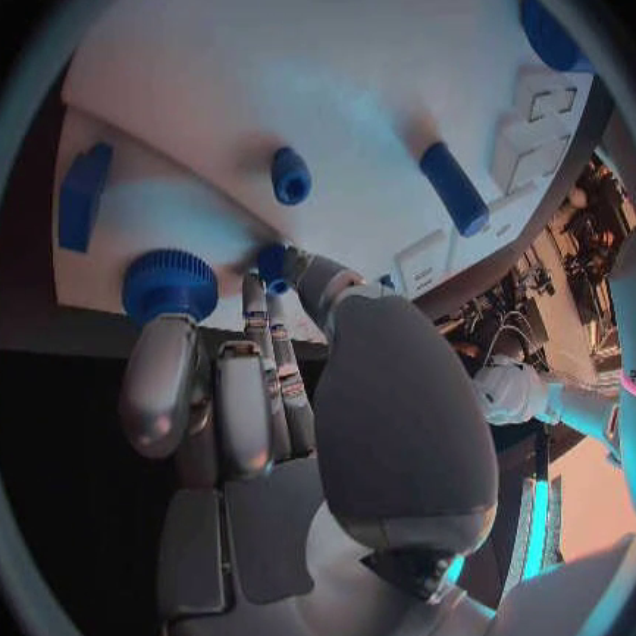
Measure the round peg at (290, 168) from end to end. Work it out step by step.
Real span ≈ 1.8 cm
Endpoints: (290, 147), (290, 204)
Span in pixels = 204 - 147 = 57 px
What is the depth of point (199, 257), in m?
0.096
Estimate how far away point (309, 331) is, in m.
0.264
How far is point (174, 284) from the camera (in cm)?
8.7
